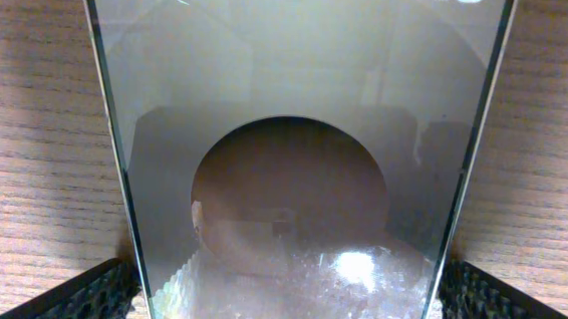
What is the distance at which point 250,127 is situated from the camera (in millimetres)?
71

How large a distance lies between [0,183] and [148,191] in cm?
4.2

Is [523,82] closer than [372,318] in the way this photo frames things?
Yes

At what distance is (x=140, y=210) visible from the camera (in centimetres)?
8.0

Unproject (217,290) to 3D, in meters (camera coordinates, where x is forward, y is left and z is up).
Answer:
(0.089, 0.018, -0.036)

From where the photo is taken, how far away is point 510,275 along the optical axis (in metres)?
0.09

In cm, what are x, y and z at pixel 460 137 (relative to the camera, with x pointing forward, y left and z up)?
(7.1, -3.9, 0.5)

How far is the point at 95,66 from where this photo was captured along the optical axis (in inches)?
2.85

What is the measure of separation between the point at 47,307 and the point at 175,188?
0.03 m

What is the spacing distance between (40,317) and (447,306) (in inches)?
3.97

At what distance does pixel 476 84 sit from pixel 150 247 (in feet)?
0.28

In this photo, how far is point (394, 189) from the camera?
0.247 feet

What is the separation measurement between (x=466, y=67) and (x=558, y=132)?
0.03 meters

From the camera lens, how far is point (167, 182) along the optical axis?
3.01 inches

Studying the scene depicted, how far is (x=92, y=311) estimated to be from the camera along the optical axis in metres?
0.08

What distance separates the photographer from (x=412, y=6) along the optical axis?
6.1cm

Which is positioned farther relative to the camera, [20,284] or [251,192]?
[20,284]

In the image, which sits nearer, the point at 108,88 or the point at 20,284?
the point at 108,88

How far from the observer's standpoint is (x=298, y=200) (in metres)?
0.08

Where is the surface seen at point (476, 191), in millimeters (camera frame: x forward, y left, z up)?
(82, -49, -8)

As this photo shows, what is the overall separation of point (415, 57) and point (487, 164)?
35 millimetres
